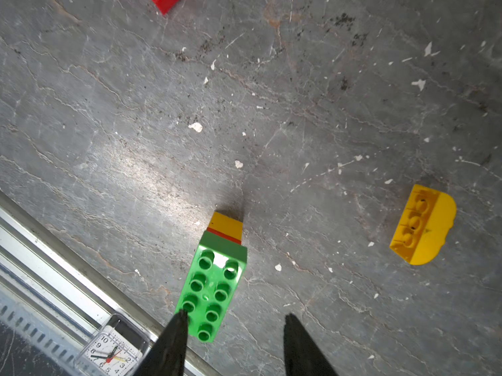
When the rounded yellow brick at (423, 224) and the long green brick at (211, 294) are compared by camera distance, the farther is the rounded yellow brick.
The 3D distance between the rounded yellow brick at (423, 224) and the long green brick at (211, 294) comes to 8 inches.
